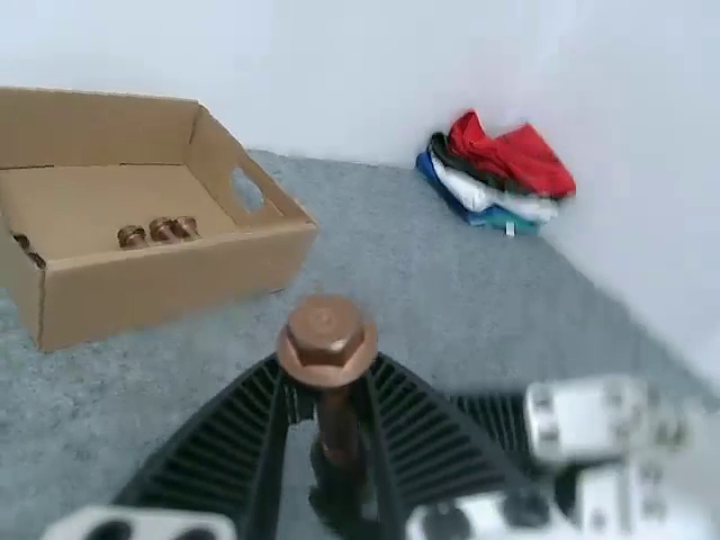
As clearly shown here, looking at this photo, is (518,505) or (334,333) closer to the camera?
(518,505)

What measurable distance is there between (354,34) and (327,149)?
141 millimetres

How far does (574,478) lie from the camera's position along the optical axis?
5.39 inches

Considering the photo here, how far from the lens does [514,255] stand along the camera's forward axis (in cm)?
66.6

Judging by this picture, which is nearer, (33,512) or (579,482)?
(579,482)

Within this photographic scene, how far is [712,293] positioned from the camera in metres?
0.599

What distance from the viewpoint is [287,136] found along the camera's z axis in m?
0.601

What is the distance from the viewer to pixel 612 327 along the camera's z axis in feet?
2.041

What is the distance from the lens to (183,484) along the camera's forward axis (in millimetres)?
84

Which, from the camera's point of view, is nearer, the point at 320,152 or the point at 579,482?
the point at 579,482

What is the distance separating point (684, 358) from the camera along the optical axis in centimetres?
63.3

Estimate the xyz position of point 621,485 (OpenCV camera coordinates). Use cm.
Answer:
(6.6, 5.3, 12.7)

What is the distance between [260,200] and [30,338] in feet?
0.846

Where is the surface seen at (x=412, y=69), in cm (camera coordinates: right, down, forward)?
(6.7, -24.8, 62.8)

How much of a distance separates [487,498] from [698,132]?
0.665 metres

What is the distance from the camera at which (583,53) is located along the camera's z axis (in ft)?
2.245

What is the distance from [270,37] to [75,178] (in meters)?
0.235

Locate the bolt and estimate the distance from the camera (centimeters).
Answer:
(326,333), 11.3 centimeters
